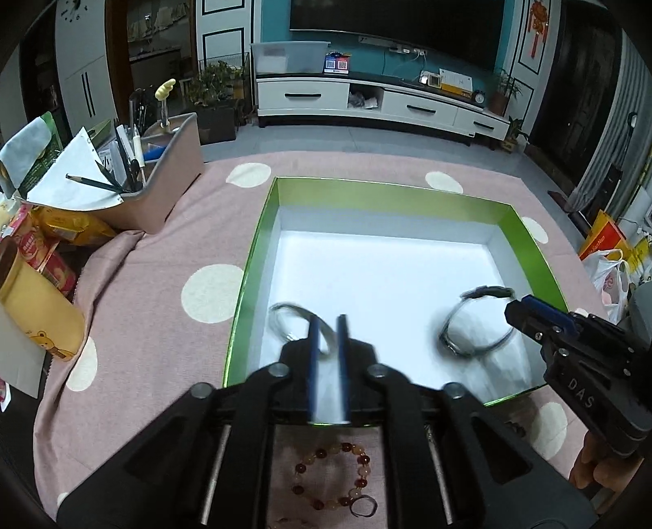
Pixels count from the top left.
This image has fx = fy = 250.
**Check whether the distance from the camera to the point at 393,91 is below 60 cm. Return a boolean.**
False

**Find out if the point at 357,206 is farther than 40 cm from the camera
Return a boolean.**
False

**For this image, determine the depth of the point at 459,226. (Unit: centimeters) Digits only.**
26.8

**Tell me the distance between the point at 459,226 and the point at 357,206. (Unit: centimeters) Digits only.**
12.9

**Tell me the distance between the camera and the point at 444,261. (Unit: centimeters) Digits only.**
26.9

